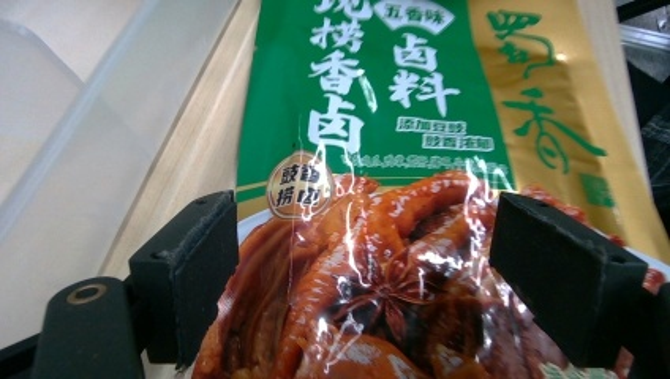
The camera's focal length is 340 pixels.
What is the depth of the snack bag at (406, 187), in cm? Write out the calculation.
Physical size ≈ 16.0 cm
Opposite edges: (237, 187), (644, 189)
Size in the image = √((644 − 237)² + (189 − 187)²) = 407 px
Distance = focal length × physical size ÷ size in the image = 340 × 16.0 ÷ 407 = 13.4 cm
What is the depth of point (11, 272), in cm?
11.1
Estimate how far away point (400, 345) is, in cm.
10.4
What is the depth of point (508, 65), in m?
0.158
